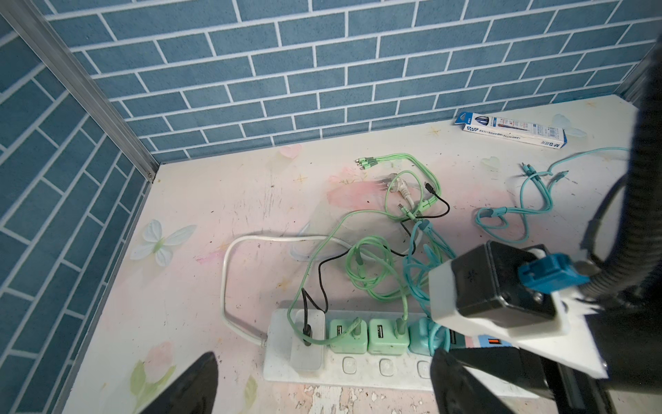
Prompt: depth of the spot at pixel (260, 252)
[millimeters] Just the number.
Response: 400

Prompt: is the spot at pixel (190, 206) behind the spot at pixel (328, 323) depth-wise
Response: Yes.

Prompt: Find the depth of the spot at pixel (578, 71). [millimeters] Just the number.
Response: 538

